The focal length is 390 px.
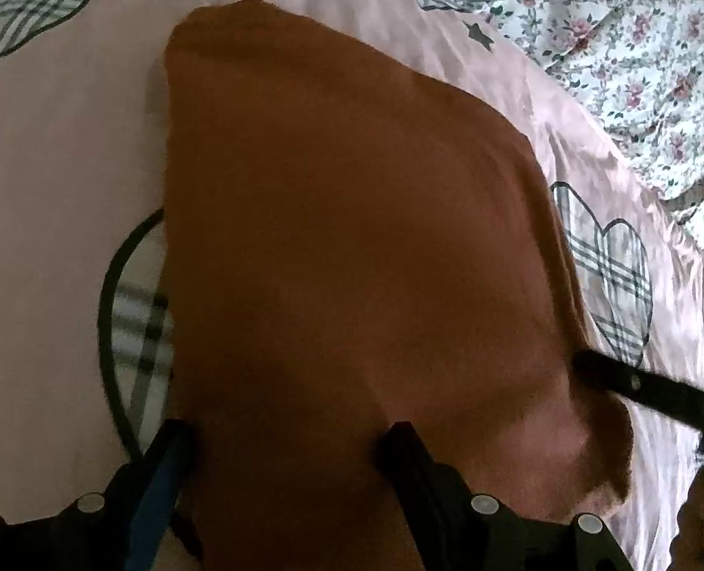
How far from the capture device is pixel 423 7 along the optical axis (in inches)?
12.32

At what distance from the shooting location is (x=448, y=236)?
167 millimetres

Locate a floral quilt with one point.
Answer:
(626, 32)

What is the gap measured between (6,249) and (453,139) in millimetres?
225

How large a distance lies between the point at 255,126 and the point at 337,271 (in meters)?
0.070

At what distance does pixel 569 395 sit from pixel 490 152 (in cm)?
14.6

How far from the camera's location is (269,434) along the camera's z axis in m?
0.108

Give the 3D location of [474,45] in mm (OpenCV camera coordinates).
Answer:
(135, -247, 329)

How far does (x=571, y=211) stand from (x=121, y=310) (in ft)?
1.281

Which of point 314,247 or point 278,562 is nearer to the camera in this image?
point 278,562

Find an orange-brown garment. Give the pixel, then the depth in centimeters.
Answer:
[344,232], 14.3 centimeters

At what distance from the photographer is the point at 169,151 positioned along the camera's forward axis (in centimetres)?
13.6

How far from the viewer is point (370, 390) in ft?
0.401

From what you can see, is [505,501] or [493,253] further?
[493,253]

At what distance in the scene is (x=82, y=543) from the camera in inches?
1.90

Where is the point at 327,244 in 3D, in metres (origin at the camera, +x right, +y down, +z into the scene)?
(-0.009, -0.014, 0.137)

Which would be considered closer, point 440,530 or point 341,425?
point 440,530

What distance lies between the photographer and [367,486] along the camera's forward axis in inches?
4.30

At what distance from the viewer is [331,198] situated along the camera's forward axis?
0.478ft
